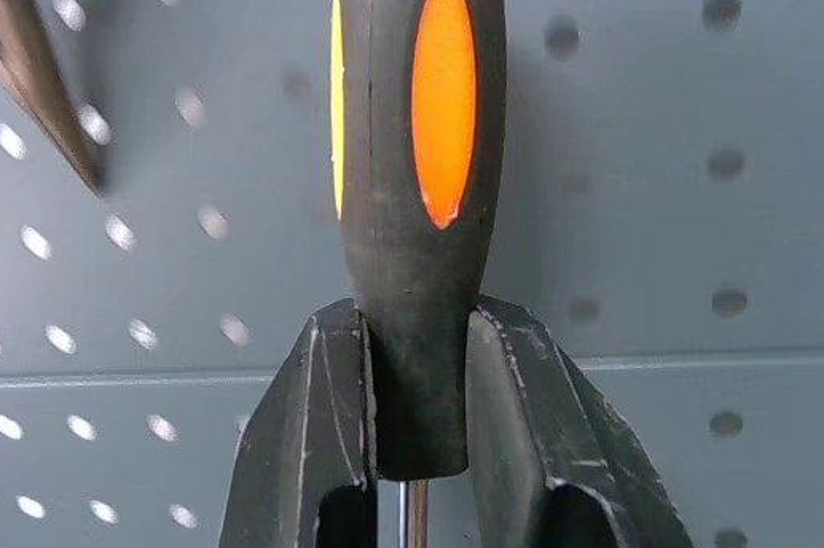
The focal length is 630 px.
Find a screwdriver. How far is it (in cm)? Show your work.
Position in the image: (412, 148)
Edges: (346, 251), (486, 251)
Span in pixels = 486 - 346 = 140 px
Actual span ≈ 1.9 cm
Distance = focal length * actual span / span in pixels = 630 * 1.9 / 140 = 8.6 cm
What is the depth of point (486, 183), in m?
0.08
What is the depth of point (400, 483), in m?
0.10
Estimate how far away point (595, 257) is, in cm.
12.1
